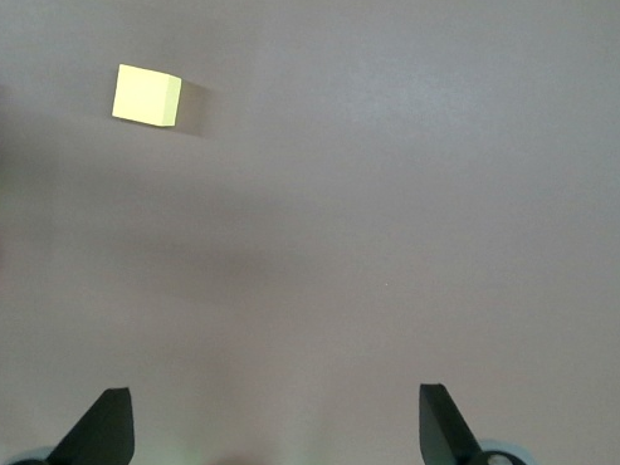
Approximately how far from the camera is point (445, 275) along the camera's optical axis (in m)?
0.682

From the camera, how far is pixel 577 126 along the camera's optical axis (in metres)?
0.638

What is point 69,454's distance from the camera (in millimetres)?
115

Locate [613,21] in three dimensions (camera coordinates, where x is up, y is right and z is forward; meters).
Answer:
(0.270, 0.388, 0.610)

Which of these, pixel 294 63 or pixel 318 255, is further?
pixel 318 255

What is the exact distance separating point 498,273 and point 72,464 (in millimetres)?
651

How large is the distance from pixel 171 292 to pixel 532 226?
510 millimetres

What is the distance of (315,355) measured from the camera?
0.708 metres

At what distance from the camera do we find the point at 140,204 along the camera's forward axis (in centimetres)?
66.2

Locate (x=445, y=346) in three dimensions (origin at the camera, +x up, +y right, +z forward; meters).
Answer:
(-0.163, 0.195, 0.705)

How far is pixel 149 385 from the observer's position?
2.360ft

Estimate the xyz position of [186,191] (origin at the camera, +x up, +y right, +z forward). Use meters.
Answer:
(0.056, -0.167, 0.658)

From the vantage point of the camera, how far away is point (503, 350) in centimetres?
70.6

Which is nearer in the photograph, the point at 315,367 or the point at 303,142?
the point at 303,142

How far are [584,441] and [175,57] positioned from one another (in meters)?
0.807

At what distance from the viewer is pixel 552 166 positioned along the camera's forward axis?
65.0 cm

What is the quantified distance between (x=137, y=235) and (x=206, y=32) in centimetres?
28.8

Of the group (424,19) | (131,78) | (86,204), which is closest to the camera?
(131,78)

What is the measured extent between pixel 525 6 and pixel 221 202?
468 millimetres

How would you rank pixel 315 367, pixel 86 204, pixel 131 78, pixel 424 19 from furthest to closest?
pixel 315 367, pixel 86 204, pixel 424 19, pixel 131 78

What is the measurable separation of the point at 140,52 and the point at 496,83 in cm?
46.5

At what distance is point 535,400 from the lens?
0.722 meters

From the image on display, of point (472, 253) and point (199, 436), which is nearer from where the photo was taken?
point (472, 253)
